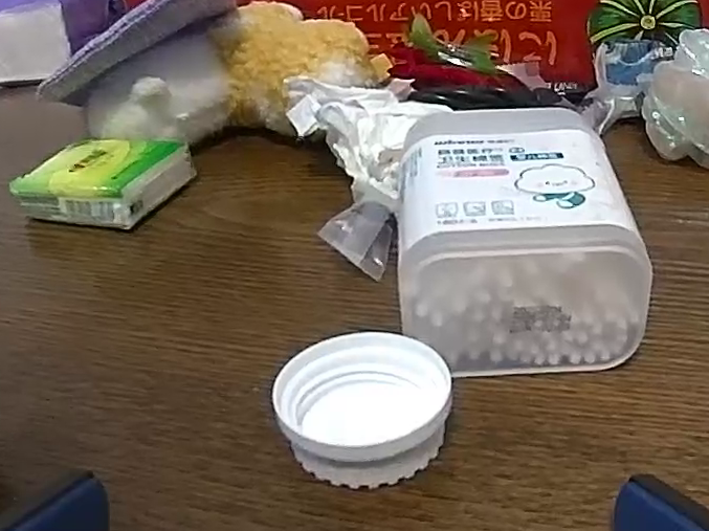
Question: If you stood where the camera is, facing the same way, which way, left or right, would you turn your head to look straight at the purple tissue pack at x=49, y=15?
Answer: left

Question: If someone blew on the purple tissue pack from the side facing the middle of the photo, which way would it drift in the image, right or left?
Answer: left

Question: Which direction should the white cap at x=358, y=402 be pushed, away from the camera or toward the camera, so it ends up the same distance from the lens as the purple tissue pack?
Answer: away from the camera

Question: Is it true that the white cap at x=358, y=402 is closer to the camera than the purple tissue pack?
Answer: yes

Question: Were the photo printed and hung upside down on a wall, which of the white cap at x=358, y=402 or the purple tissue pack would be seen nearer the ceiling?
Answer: the white cap

